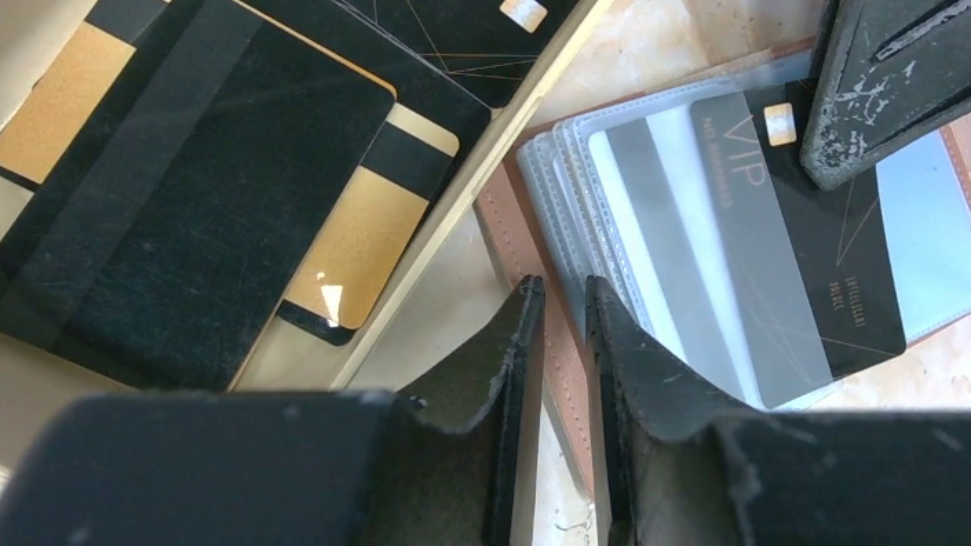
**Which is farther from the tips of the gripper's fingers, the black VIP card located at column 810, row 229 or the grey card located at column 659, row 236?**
The black VIP card.

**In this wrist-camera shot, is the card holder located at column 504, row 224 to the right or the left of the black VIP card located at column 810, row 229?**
Left.

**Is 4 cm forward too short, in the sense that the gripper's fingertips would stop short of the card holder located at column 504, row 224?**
No.

